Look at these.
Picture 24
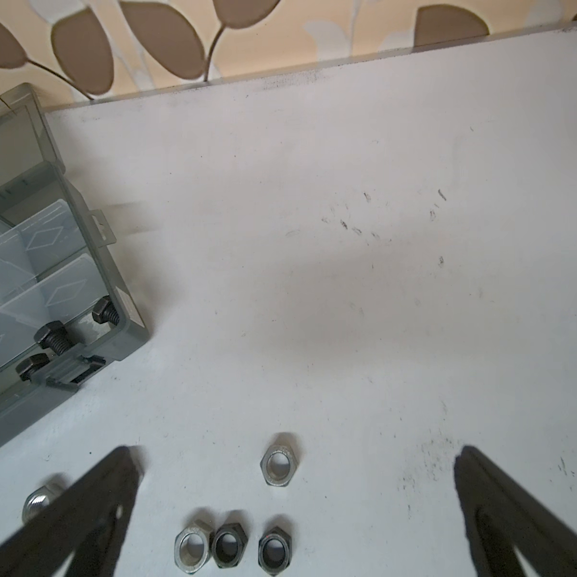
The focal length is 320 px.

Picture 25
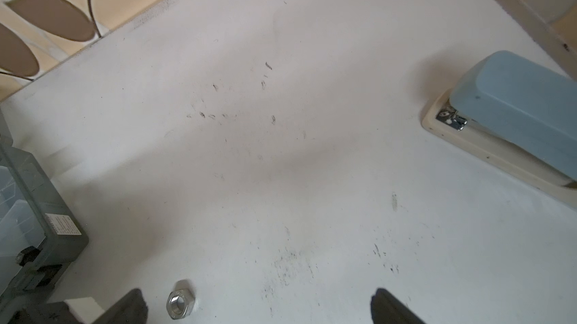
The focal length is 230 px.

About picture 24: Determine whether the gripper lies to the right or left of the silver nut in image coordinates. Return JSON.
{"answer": "right"}
